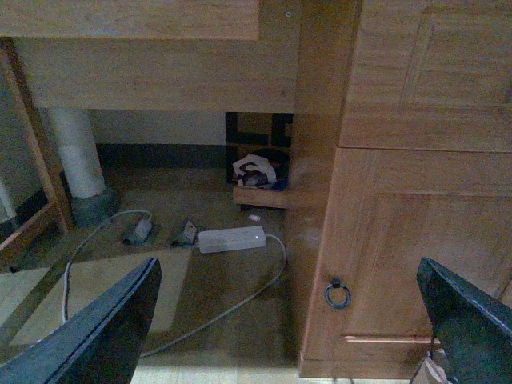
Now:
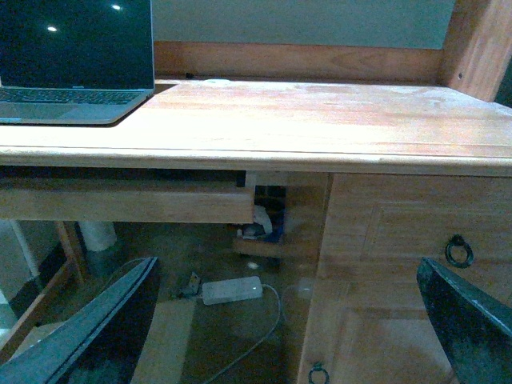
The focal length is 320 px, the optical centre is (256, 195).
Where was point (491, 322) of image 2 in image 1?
on the gripper
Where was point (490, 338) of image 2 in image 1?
on the gripper
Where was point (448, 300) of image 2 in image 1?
on the gripper
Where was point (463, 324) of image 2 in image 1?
on the gripper
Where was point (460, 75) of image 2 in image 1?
hidden
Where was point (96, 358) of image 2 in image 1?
on the gripper
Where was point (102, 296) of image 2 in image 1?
on the gripper
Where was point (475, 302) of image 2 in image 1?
on the gripper
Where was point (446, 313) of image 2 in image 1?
on the gripper
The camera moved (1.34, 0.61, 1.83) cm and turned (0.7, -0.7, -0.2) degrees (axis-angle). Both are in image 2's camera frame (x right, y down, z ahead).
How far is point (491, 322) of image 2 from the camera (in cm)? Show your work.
Same point in image 1: it moves with the camera, so can't triangulate
Estimated depth ≈ 7.2 cm
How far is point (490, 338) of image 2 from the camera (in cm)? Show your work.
Same point in image 1: it moves with the camera, so can't triangulate
Estimated depth ≈ 7.3 cm
